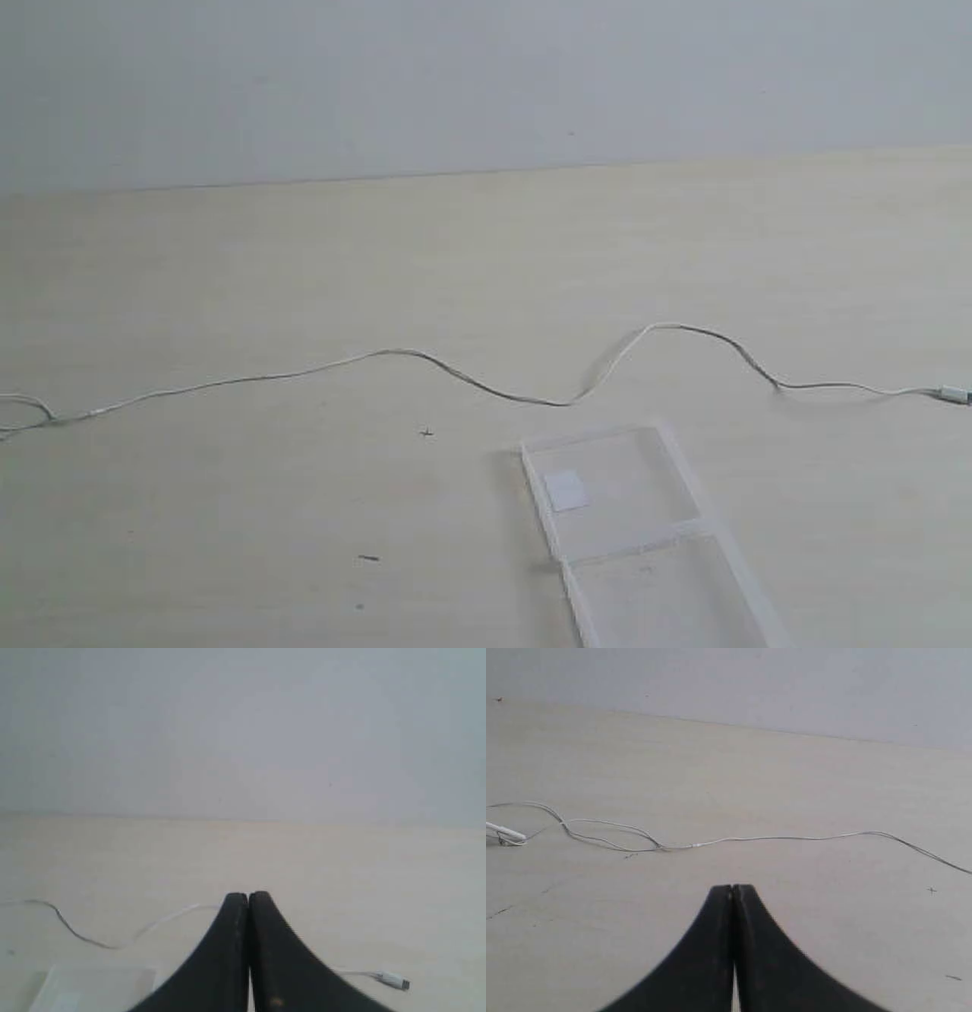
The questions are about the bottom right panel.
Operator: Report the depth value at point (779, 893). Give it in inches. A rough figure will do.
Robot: 15 in.
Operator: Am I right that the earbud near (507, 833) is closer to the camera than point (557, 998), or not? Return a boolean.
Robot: False
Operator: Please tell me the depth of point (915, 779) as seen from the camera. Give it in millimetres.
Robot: 626 mm.
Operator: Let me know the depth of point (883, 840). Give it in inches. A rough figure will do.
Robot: 18 in.
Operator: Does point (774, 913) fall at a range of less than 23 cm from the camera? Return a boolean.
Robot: False
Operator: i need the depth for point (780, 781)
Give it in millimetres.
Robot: 549 mm.
